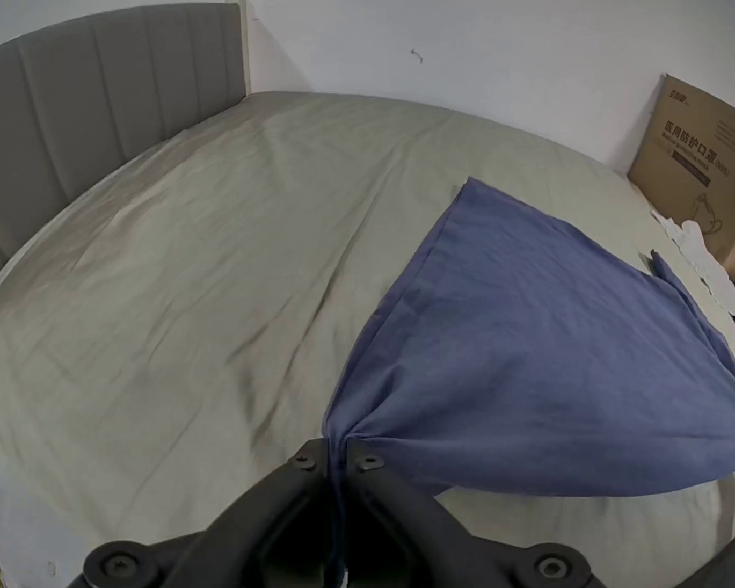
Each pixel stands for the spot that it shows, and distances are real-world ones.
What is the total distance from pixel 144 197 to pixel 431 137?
1.867 feet

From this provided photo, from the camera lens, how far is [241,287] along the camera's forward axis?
258 millimetres

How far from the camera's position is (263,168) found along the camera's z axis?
16.71 inches

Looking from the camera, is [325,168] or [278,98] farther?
[278,98]

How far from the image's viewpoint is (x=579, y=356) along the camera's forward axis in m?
0.24

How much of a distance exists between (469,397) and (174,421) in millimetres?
209

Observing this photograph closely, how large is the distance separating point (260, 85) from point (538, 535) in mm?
1302

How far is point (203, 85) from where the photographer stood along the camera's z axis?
2.070ft

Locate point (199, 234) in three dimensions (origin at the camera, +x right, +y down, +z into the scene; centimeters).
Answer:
(-18.7, -6.9, 30.4)

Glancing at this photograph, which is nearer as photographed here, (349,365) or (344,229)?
(349,365)

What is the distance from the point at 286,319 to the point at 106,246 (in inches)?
10.58

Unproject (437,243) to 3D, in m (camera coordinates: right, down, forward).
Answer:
(0.079, -0.056, 0.333)

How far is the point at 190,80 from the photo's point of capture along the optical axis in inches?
22.54

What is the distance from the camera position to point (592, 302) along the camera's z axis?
297mm

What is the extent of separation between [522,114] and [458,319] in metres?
1.01

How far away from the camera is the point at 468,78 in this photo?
0.82 m

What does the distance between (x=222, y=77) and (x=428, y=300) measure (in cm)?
92.7

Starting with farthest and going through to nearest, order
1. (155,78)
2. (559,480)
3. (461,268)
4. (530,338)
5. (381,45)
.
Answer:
(381,45) → (155,78) → (461,268) → (530,338) → (559,480)

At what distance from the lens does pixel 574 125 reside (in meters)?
0.84

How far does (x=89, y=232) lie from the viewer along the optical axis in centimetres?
29.6

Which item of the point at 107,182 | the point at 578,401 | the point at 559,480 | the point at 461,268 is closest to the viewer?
the point at 559,480

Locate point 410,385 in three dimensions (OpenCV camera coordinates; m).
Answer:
(0.030, 0.063, 0.203)

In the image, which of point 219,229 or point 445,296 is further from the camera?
point 219,229
